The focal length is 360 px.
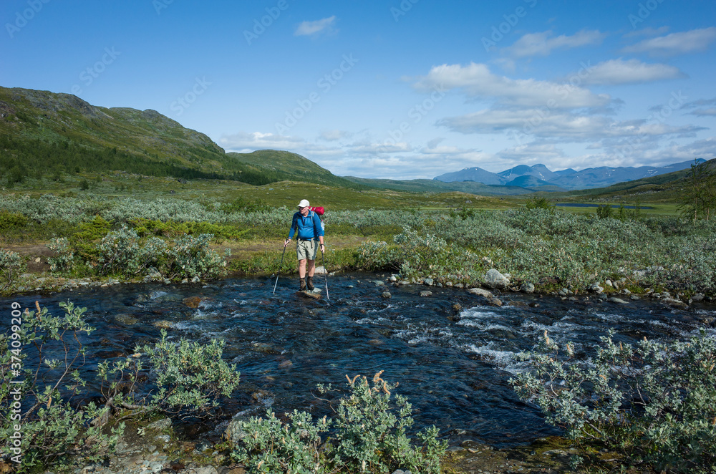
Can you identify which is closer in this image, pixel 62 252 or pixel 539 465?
pixel 539 465

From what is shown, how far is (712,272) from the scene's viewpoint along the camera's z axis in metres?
15.2

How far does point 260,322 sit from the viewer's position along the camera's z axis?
12.5m

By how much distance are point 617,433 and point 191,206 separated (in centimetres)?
4464

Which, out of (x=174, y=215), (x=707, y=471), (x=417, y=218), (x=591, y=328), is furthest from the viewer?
(x=417, y=218)

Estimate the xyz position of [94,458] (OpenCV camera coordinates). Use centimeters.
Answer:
(-367, 308, 498)

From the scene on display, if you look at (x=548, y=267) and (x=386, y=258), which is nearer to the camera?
(x=548, y=267)

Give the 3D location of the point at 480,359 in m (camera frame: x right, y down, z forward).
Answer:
(3.36, 3.38, 9.85)

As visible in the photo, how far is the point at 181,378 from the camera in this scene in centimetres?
646

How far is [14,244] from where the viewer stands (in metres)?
21.7

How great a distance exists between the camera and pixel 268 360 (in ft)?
31.6

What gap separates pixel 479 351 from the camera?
34.1 feet

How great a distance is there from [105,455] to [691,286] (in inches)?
811

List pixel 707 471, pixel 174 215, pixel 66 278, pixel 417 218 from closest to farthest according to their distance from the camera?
pixel 707 471 → pixel 66 278 → pixel 174 215 → pixel 417 218

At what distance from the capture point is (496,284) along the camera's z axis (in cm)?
1706

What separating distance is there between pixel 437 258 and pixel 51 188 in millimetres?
89151

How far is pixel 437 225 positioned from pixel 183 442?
27.6 metres

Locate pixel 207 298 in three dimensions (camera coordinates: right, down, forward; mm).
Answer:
(-6289, 2584, 14938)

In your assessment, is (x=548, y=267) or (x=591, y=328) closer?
(x=591, y=328)

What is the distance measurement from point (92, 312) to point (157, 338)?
155 inches

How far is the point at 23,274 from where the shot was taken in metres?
16.2

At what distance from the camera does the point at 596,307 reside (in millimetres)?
14406

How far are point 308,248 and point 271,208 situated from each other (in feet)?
105
